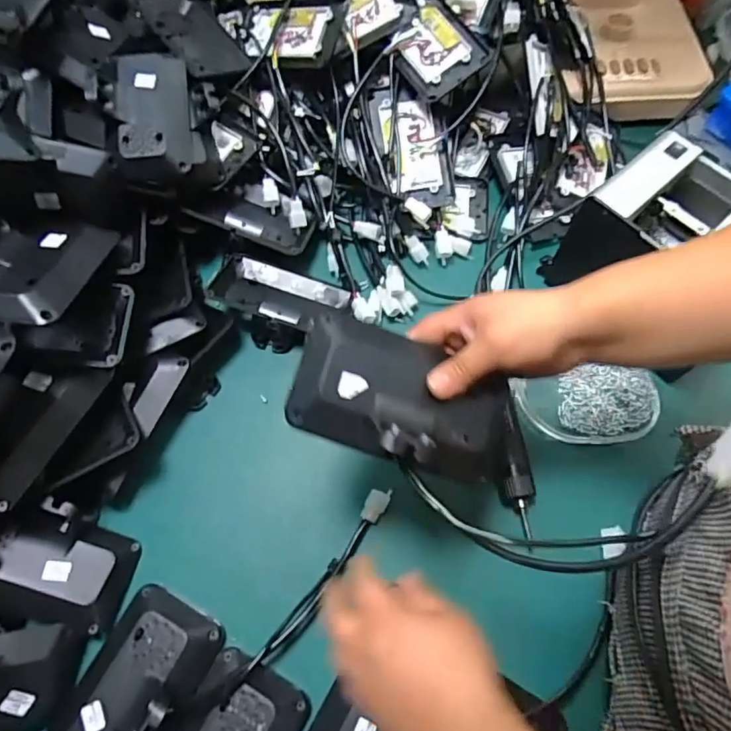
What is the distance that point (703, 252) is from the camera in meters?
0.34

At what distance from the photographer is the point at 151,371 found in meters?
0.53

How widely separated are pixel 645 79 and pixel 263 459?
68.9 centimetres

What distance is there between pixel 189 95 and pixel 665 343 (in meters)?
0.56

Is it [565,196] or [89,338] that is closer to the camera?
[89,338]

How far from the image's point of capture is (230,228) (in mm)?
615

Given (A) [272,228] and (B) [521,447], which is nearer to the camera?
(B) [521,447]

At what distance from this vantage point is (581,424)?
54.3cm

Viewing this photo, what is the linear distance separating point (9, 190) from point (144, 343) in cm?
18.2

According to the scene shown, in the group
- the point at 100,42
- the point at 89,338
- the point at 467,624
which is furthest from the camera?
the point at 100,42

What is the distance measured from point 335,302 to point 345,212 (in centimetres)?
13.0

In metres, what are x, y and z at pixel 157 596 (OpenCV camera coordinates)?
(-0.190, 0.212, 0.477)

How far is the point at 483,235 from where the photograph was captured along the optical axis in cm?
64.8

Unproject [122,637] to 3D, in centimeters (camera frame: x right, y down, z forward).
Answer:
(-21.4, 23.9, 45.7)

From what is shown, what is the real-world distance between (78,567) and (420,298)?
437mm

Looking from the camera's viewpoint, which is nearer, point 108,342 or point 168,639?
point 168,639

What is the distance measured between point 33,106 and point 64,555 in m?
0.47

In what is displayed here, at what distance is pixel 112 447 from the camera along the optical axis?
0.49 m

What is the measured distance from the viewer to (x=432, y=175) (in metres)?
0.63

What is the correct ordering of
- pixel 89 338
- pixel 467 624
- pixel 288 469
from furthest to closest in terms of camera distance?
pixel 288 469
pixel 89 338
pixel 467 624

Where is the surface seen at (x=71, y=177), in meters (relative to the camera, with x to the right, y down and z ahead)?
(-0.280, -0.178, 0.506)

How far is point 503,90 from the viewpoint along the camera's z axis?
2.292 feet

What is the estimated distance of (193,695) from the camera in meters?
0.43
